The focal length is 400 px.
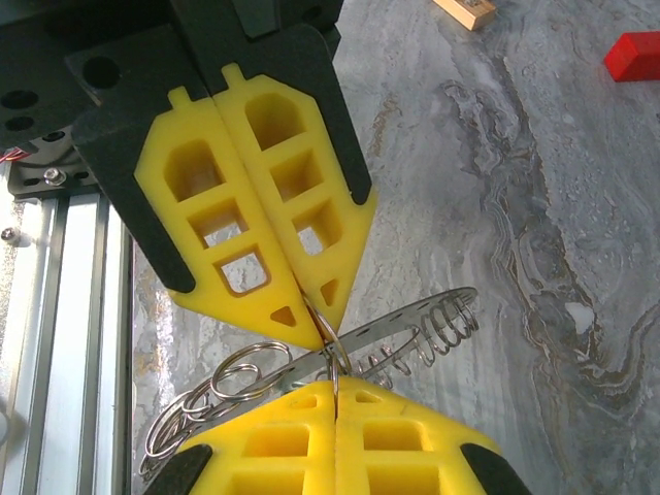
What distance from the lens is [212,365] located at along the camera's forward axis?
9.78 inches

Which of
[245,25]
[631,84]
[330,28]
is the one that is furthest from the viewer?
[631,84]

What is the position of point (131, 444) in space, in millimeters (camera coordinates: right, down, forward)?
(-115, 114, 230)

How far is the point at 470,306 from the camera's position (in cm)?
26.9

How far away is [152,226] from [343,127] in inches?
1.75

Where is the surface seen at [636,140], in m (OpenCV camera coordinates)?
(0.258, -0.091, 0.337)

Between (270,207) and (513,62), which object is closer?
(270,207)

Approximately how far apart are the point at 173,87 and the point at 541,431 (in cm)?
26.3

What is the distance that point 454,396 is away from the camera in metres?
0.24

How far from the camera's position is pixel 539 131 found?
0.34m

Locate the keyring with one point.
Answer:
(342, 355)

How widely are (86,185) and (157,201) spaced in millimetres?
265

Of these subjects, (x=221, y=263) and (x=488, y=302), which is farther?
(x=488, y=302)

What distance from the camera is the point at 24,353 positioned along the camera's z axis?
9.76 inches

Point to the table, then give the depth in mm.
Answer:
[495, 206], 304 mm

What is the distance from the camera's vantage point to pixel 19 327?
25.5cm

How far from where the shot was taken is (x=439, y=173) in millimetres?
317

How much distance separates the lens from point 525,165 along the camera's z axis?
1.058 ft

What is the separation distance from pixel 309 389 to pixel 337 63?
346mm
